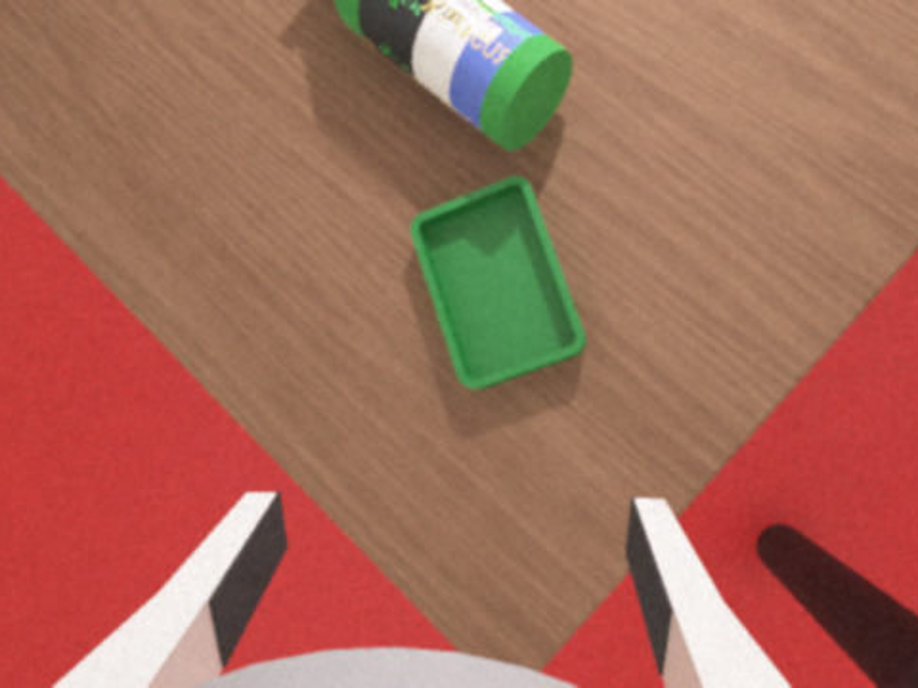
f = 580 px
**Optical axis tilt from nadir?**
16 deg

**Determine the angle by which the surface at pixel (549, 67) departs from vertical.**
1 deg

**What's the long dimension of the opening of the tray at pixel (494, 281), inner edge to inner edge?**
96 mm

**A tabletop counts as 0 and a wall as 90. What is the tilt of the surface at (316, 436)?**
0 deg

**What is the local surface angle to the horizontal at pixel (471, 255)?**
0 deg

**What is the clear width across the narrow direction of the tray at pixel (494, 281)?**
64 mm

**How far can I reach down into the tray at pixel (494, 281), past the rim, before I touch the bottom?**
13 mm

